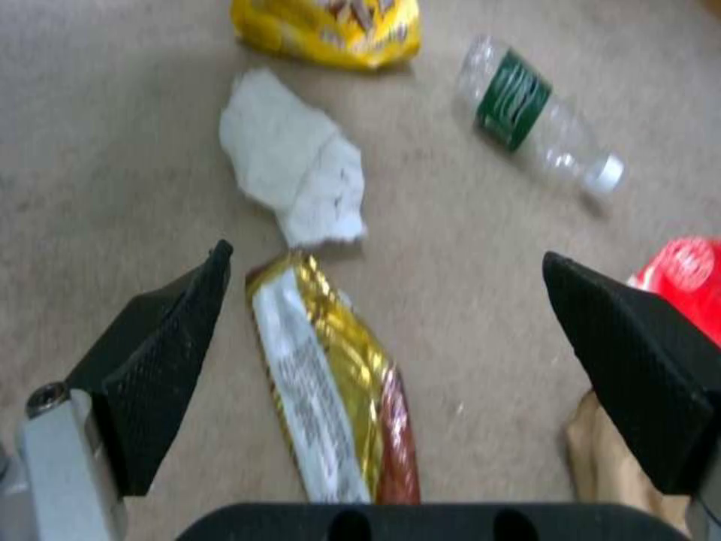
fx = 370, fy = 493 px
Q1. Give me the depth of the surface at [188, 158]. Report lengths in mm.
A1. Its depth is about 258 millimetres.

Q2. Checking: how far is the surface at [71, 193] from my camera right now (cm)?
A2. Close to 22.7 centimetres.

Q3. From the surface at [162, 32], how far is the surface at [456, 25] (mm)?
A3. They're about 318 millimetres apart.

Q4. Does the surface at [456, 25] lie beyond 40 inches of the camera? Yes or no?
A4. no

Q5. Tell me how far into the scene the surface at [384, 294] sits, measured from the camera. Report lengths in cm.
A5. Maybe 24.5 centimetres.

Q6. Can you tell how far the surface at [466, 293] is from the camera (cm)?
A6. Roughly 25.8 centimetres from the viewpoint.

